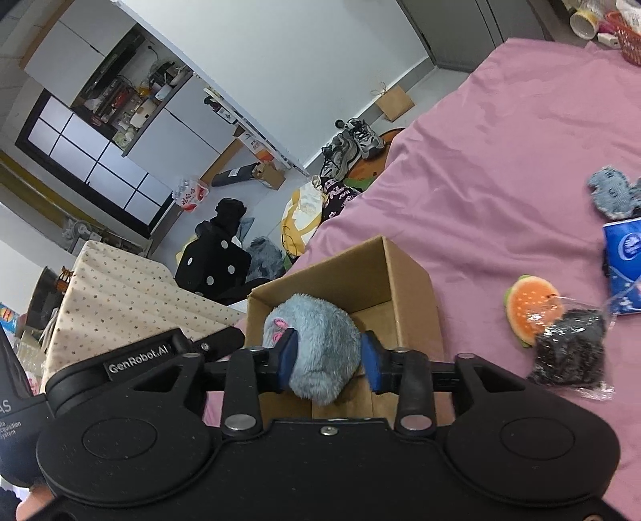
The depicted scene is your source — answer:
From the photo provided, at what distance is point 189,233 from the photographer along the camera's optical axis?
79.55 inches

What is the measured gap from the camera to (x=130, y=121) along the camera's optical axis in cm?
175.3

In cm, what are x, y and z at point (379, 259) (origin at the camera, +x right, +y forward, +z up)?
(4.0, 23.6, 0.4)

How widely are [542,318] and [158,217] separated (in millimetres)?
3134

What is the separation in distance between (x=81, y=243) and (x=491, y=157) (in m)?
2.821

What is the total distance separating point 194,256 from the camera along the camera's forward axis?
1.196 m

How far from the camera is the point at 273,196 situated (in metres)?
1.481

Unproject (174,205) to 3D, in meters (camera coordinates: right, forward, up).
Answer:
(-1.471, 2.531, 0.556)

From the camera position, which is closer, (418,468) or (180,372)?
(418,468)

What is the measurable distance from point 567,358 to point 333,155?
115.7cm

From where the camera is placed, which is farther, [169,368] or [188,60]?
[188,60]

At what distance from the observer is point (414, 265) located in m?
0.228

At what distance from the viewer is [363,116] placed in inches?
49.30

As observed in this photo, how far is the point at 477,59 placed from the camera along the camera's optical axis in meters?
0.978

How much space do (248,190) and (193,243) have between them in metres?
0.553

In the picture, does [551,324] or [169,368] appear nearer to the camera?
[169,368]

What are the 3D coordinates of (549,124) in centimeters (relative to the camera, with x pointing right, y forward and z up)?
(26.3, 25.5, 16.6)

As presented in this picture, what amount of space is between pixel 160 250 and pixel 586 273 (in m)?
2.782

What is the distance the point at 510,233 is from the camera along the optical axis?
0.242m

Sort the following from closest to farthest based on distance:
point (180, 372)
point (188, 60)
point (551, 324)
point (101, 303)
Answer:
point (180, 372), point (551, 324), point (101, 303), point (188, 60)

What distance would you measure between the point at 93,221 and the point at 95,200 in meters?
0.193

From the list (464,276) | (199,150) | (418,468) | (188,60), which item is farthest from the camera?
(199,150)

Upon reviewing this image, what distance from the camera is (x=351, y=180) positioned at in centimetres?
116.8
